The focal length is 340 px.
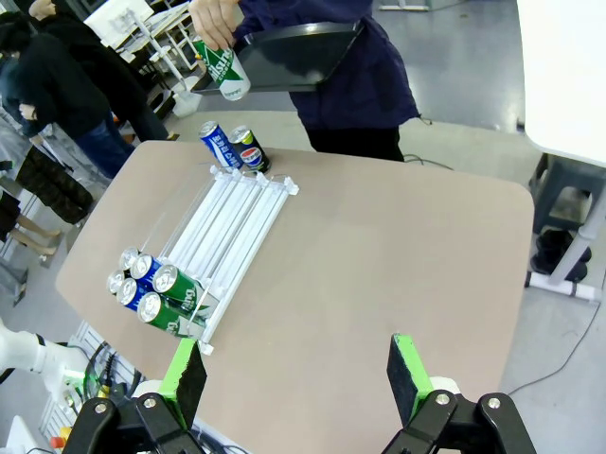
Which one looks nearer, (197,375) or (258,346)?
(197,375)

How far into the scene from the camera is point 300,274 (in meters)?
0.608

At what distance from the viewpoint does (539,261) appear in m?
1.256

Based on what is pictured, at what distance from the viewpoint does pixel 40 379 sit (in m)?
2.096

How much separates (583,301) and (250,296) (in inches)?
57.51

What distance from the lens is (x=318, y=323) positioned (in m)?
0.552

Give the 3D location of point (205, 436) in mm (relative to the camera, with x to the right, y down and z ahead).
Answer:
(-216, 443, 648)

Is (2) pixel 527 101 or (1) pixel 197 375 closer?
(1) pixel 197 375

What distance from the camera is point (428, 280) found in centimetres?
52.2

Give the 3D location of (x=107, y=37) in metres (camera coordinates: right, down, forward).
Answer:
(-1.544, -1.571, 2.054)

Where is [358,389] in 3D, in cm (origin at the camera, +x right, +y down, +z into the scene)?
(8.2, 22.9, 47.5)

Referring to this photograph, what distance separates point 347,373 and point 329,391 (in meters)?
0.041

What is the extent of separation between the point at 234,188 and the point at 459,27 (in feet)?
8.730

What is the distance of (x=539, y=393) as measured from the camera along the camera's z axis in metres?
1.057

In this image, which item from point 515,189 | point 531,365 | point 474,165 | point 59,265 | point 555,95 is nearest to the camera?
point 515,189

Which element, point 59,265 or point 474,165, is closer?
point 474,165

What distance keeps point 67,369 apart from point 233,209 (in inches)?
27.65

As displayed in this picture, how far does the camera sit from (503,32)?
2.093 meters

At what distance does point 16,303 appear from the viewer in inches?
112.91

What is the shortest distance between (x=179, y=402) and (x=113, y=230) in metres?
0.944

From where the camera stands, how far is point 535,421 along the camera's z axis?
1.010m

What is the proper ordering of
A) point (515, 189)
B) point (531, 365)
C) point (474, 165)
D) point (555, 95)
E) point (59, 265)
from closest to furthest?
1. point (515, 189)
2. point (555, 95)
3. point (531, 365)
4. point (474, 165)
5. point (59, 265)

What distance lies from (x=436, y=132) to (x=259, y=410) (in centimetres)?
177.4
